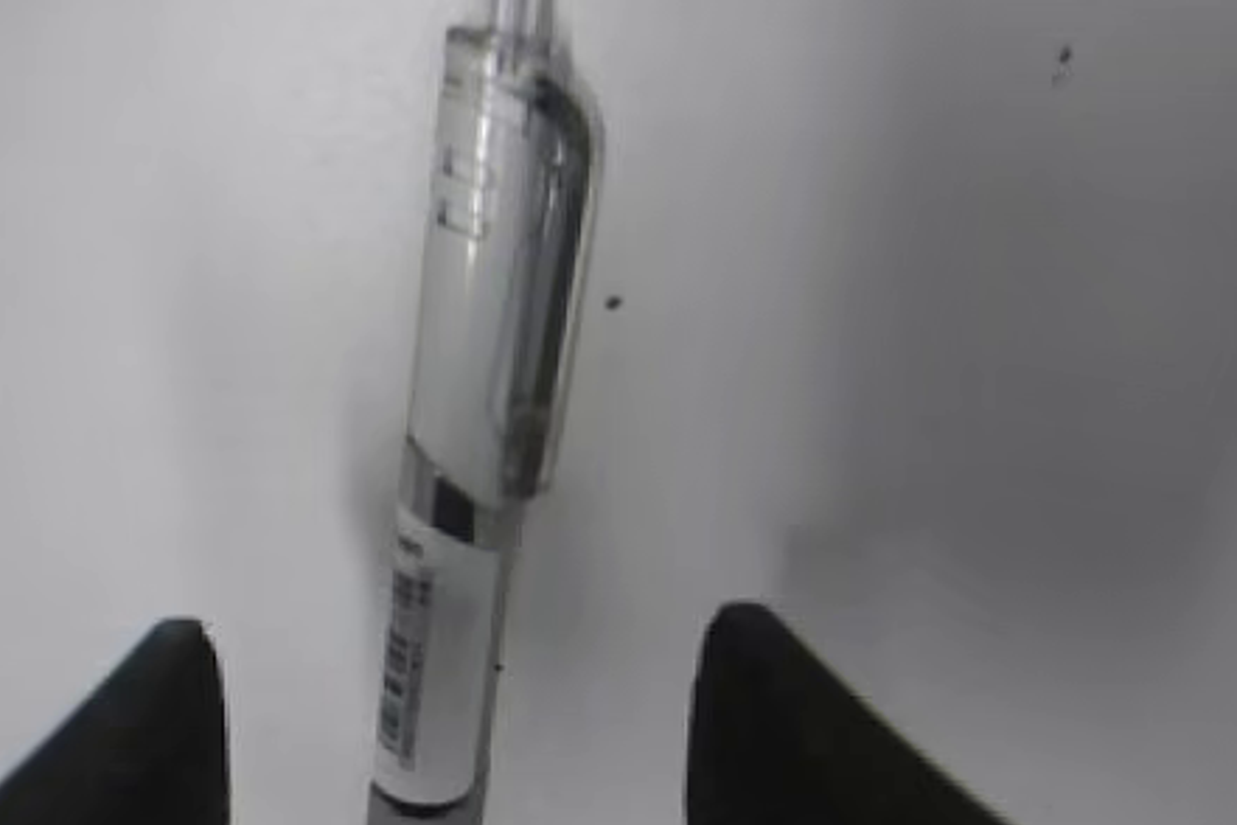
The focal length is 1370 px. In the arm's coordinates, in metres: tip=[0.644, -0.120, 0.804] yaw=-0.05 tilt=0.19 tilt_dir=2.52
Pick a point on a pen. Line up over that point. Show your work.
Pen: at (514, 169)
Where the gripper would land: (496, 590)
Offset right in the picture ≈ 0.001 m
Offset up in the picture ≈ 0.044 m
Picture right, in the arm's axes = (cos(yaw), sin(yaw)) = (cos(-0.05), sin(-0.05)) = (0.999, -0.050)
Picture up, in the arm's axes = (-sin(yaw), cos(yaw)) = (0.050, 0.999)
Move = offset right · picture right + offset up · picture up = 0.001 · (0.999, -0.050) + 0.044 · (0.050, 0.999) = (0.003, 0.044) m
New position = tip + move = (0.644, -0.120) + (0.003, 0.044) = (0.647, -0.076) m
Length of the move = √(0.003² + 0.044²) = 0.044 m
Lined up to begin with (within 0.02 m)? 0.044 ≥ 0.02, so no
